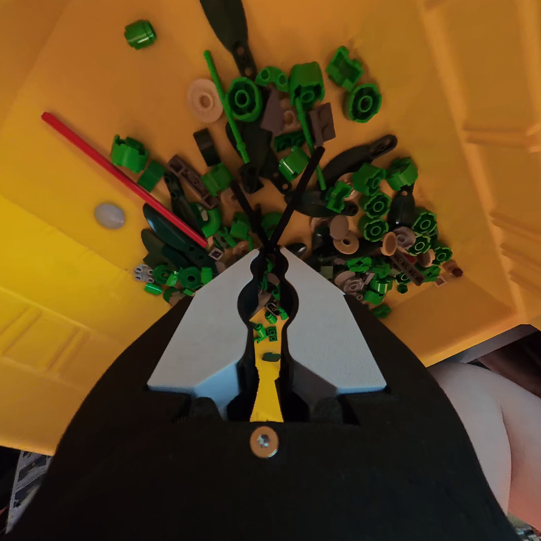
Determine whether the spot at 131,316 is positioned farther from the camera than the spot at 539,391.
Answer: no
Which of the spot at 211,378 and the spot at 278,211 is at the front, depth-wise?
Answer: the spot at 211,378
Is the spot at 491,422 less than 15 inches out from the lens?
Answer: yes
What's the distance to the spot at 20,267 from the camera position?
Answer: around 4.9 inches
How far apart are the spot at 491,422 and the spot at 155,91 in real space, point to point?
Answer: around 13.3 inches
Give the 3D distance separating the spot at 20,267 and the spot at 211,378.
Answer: around 5.1 inches
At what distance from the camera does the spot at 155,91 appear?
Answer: around 4.6 inches
